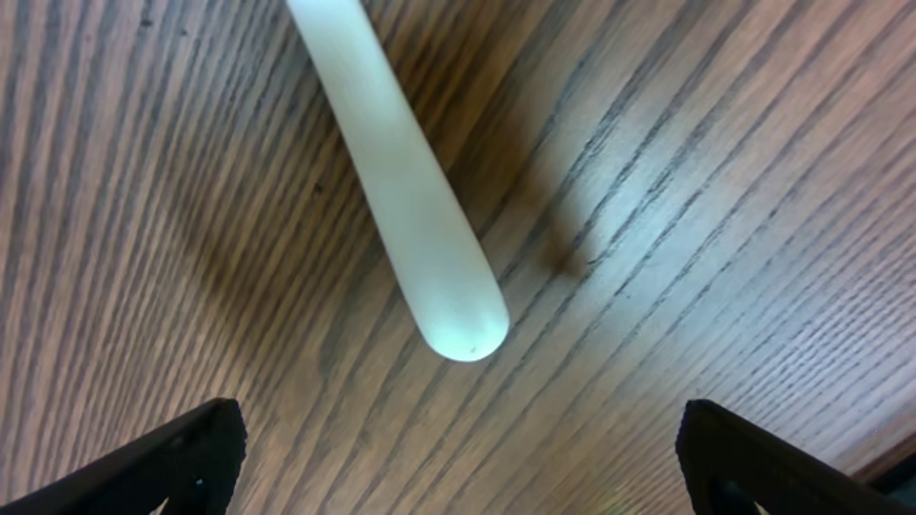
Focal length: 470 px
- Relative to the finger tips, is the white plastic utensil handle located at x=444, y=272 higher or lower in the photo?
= higher
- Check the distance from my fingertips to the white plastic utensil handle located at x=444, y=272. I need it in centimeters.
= 3.2
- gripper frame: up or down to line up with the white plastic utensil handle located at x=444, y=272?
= up
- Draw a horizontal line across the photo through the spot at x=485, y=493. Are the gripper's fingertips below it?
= no
